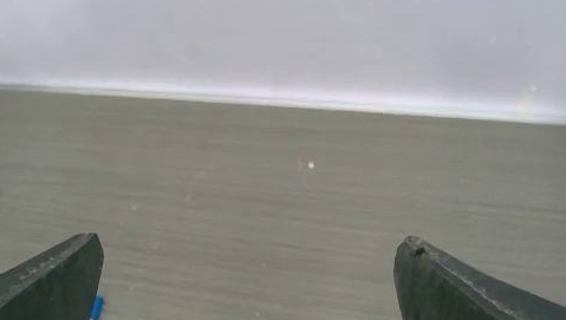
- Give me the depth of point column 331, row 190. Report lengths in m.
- approx. 0.696m
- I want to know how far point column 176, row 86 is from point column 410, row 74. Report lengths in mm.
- approx. 375mm
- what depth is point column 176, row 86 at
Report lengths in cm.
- approx. 85.2cm
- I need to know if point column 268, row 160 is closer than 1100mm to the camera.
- yes
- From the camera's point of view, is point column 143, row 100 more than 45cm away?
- yes
